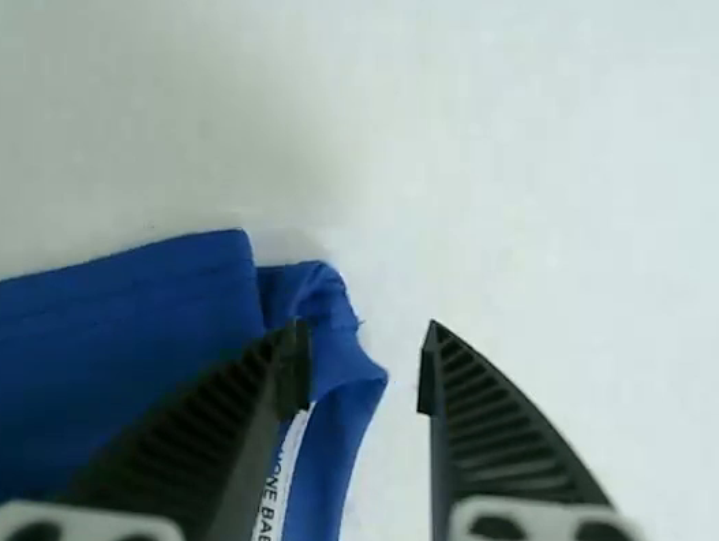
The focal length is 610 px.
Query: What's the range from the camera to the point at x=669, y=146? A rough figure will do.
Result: 165 mm
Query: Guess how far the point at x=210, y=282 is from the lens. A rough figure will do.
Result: 151 mm
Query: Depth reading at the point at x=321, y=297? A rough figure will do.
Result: 159 mm
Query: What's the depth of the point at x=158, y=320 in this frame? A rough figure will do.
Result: 150 mm
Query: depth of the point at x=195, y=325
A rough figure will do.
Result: 150 mm
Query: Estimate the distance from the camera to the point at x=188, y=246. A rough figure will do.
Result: 154 mm
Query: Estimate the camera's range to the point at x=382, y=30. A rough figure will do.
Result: 153 mm
